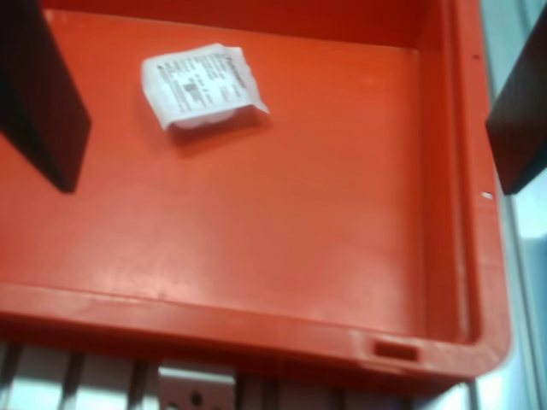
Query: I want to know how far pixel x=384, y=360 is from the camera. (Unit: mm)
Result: Roughly 247 millimeters.
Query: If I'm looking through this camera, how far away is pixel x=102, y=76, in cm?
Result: Its depth is about 41.9 centimeters.
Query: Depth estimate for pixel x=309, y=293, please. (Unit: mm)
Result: I'd estimate 341 millimeters.
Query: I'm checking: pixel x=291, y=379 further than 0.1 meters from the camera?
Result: Yes.
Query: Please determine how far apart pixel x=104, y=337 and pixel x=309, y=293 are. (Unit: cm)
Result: About 13.0 centimeters.
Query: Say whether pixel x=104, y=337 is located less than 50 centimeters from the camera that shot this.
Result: Yes.
